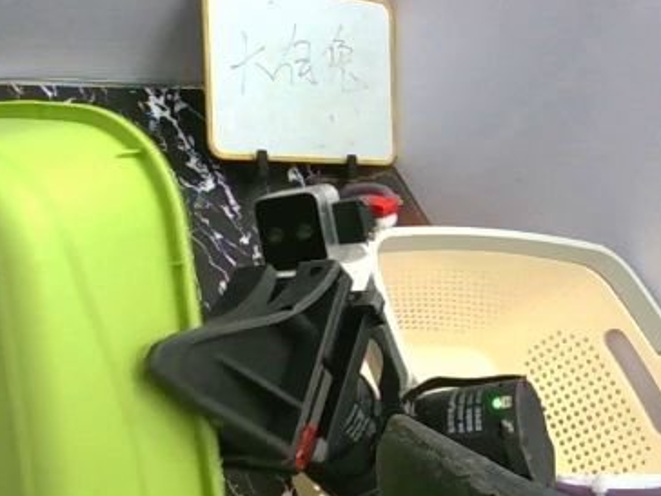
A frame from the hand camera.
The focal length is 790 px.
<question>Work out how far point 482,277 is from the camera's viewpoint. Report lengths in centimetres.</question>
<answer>85.0 centimetres.</answer>
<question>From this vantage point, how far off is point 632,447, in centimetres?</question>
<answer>Roughly 84.7 centimetres.</answer>
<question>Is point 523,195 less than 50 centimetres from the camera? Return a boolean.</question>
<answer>False</answer>
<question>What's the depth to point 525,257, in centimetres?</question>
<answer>84.8 centimetres.</answer>
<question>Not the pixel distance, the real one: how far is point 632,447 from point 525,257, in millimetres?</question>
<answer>About 217 millimetres apart.</answer>
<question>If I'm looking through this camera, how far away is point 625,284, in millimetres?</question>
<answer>Estimated at 879 millimetres.</answer>
